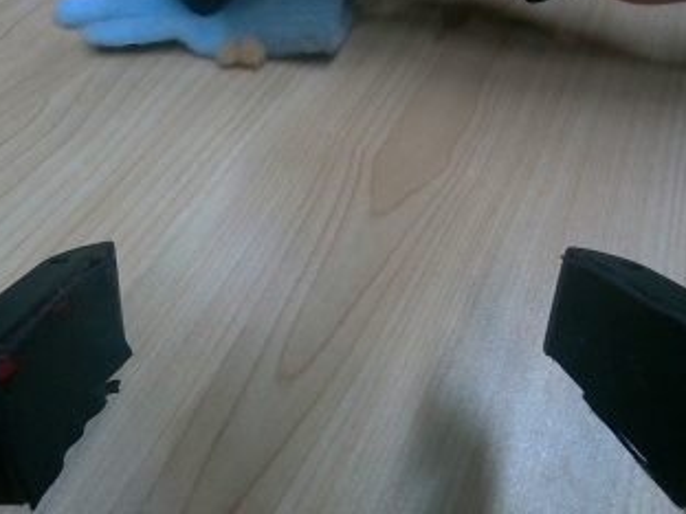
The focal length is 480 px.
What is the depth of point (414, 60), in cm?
19.0
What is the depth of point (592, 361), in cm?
8.3
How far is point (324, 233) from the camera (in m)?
0.144
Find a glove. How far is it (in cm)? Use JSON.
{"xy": [187, 16], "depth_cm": 18.8}
